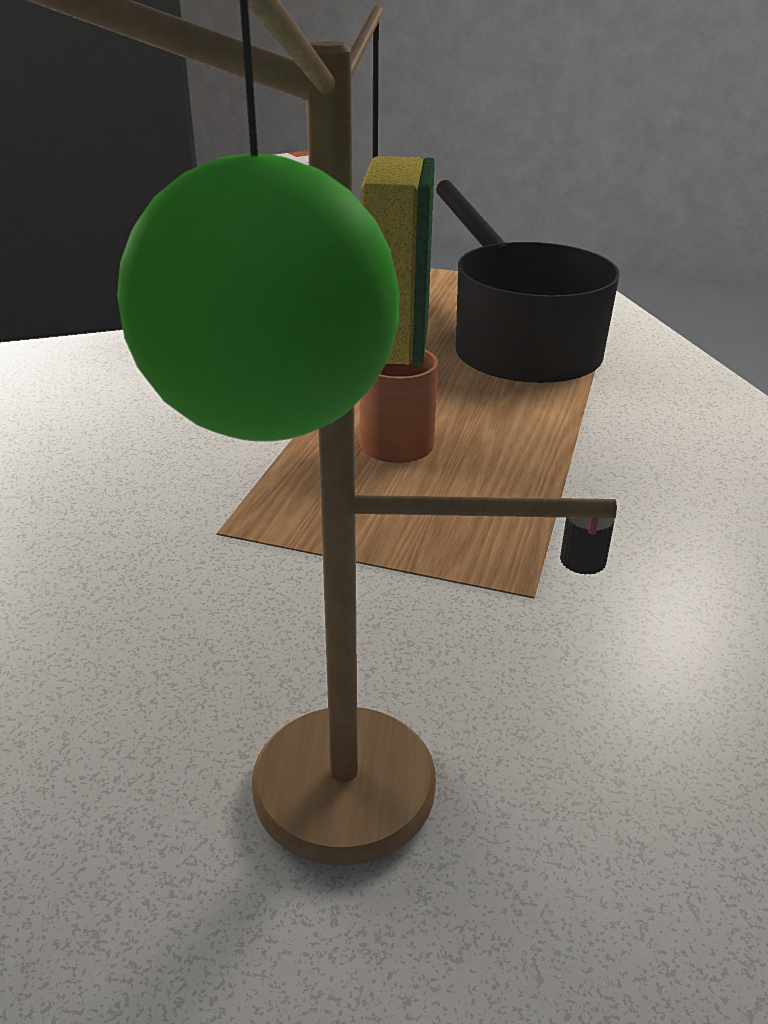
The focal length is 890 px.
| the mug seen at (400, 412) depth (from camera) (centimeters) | 76.8 |
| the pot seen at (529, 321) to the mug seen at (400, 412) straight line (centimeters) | 21.0 |
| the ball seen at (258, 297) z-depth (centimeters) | 18.3 |
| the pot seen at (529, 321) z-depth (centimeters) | 89.3 |
